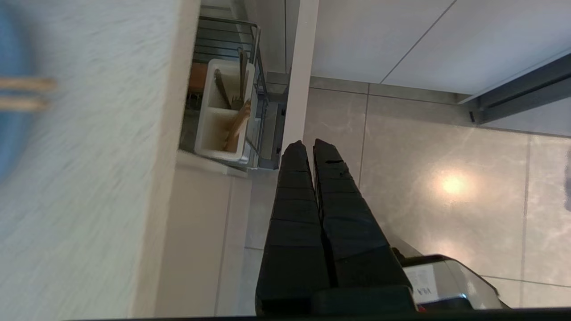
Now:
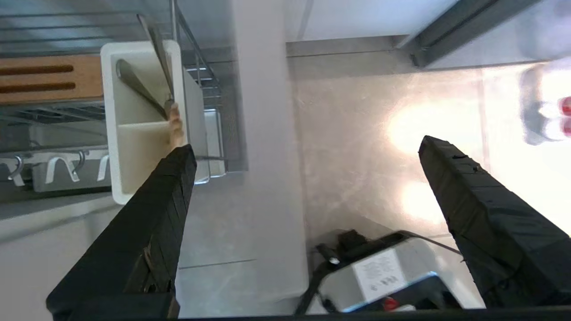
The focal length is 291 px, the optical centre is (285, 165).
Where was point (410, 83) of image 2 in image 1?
[465, 135]
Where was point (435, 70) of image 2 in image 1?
[489, 128]
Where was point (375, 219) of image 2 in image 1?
[413, 244]
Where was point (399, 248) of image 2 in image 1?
[436, 265]
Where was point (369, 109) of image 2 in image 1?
[425, 149]
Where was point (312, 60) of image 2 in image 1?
[384, 100]
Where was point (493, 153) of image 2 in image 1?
[531, 210]
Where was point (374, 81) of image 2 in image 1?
[434, 127]
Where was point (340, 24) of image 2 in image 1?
[419, 77]
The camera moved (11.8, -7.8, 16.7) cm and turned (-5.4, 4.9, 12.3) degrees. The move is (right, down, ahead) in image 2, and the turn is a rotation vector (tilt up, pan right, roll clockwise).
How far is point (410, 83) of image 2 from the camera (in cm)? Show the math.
Match in image 1: (465, 135)
Lens distortion: small
With the camera's turn undone = (465, 135) rotated by (5.4, -4.9, -12.3) degrees = (423, 75)
Disparity in x = 423 - 410 = 13 px
Pixels from centre = 423 - 285 = 138 px
Depth = (focal length * move right - pixels from centre * move ahead) / disparity = (291 * 11.8 - 138 * 16.7) / 13 = (3433.8 - 2304.6) / 13 = 1129.2 / 13 = 86.9 cm
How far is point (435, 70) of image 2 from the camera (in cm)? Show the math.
Match in image 1: (489, 128)
Lens distortion: small
With the camera's turn undone = (489, 128) rotated by (5.4, -4.9, -12.3) degrees = (443, 64)
Disparity in x = 443 - 435 = 8 px, too small to triangulate
Depth: about 88.3 cm
